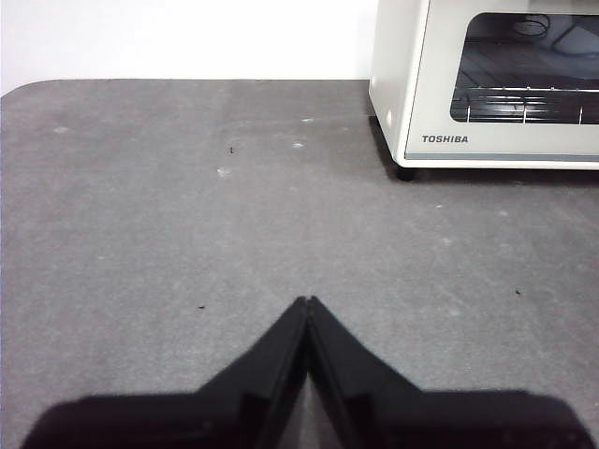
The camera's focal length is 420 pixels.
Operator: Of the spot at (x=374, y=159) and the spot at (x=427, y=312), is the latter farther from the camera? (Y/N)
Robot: N
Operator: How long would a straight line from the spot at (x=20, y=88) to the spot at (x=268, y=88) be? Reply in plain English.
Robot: About 14.5 inches, straight-line.
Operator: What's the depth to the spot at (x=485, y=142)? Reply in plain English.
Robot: Maybe 15.1 inches.
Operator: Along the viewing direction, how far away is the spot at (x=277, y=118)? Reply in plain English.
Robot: 21.9 inches.
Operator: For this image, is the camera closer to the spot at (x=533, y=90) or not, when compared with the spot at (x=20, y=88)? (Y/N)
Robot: Y
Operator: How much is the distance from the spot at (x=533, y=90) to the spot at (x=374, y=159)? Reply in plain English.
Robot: Just about 6.3 inches.
